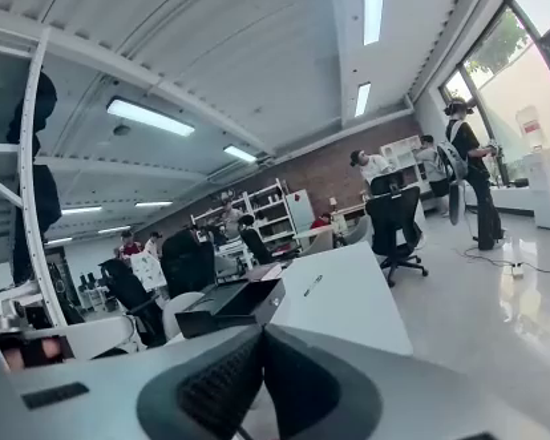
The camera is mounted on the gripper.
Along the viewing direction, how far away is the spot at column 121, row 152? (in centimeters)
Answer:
271.9 centimeters
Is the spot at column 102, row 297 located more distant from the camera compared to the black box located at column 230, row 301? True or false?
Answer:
True
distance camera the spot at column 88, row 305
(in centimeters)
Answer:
355.3 centimeters
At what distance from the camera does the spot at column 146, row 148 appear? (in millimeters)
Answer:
2960 millimeters
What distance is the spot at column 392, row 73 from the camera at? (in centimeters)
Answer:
298.8 centimeters
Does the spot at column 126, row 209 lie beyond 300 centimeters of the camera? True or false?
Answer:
True
